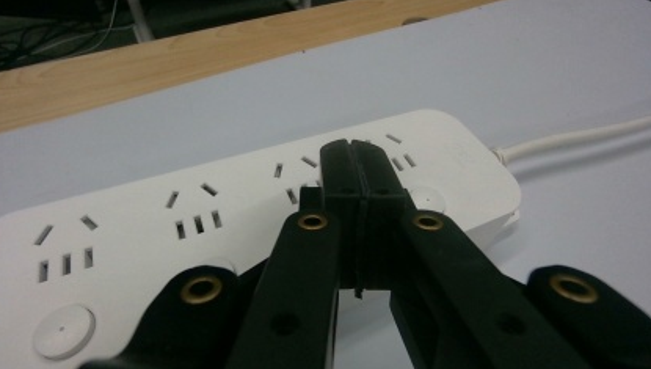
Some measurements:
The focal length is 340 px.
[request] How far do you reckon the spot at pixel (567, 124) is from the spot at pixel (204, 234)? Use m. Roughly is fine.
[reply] The spot at pixel (567, 124) and the spot at pixel (204, 234) are 0.25m apart.
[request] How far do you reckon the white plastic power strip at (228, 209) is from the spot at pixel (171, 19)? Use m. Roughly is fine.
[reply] The white plastic power strip at (228, 209) and the spot at pixel (171, 19) are 1.82m apart.
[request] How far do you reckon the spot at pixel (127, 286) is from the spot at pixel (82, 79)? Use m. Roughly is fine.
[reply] The spot at pixel (127, 286) and the spot at pixel (82, 79) are 0.22m apart.
